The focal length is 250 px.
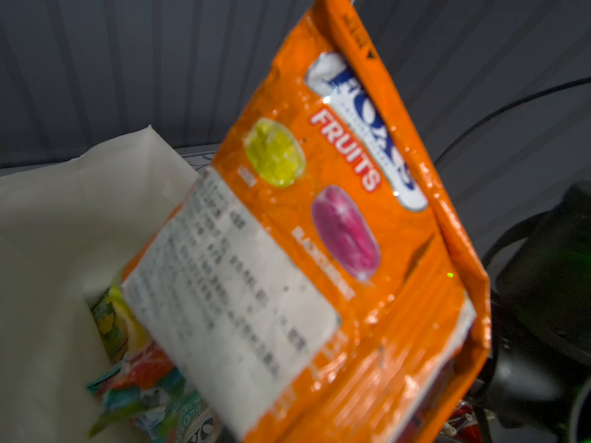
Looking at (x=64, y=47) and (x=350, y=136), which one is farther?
(x=64, y=47)

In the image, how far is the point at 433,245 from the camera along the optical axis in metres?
0.068

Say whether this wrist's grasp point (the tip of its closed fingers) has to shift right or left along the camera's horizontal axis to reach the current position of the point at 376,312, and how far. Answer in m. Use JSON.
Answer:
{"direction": "right", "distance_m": 0.021}

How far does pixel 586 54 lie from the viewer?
277 millimetres

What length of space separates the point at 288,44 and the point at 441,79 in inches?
16.76

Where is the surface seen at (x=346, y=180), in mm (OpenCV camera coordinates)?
(13, -9, 62)

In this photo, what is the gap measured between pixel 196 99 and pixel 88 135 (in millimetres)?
196

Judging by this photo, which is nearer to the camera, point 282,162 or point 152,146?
point 282,162

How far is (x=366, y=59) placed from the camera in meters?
0.064

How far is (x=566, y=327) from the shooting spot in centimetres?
10.6

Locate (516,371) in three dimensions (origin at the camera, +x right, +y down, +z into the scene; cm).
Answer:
(11.0, 6.9, 12.4)

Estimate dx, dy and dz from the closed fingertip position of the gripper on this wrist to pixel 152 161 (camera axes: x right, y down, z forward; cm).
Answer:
(-11.5, -9.7, 10.7)

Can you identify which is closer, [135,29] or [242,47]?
[135,29]

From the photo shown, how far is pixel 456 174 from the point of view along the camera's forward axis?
0.404 m

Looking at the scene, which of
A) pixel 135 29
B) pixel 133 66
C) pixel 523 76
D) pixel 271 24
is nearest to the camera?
pixel 523 76

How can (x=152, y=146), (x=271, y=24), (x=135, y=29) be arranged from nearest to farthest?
(x=152, y=146), (x=135, y=29), (x=271, y=24)

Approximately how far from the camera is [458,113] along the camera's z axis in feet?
1.251

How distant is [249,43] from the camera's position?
455 millimetres

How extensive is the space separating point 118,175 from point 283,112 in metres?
0.192

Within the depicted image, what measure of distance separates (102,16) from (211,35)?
0.150 meters

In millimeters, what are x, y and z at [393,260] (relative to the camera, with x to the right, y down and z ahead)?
(25, 9, 63)

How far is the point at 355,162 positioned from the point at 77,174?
21.1cm

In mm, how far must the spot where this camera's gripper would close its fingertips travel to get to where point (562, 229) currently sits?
125

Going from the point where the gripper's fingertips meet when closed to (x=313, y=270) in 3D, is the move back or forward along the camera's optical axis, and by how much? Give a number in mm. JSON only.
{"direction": "back", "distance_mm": 35}

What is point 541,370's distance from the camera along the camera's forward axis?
4.87 inches

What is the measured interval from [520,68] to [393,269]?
0.414 meters

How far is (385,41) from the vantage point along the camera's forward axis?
436 millimetres
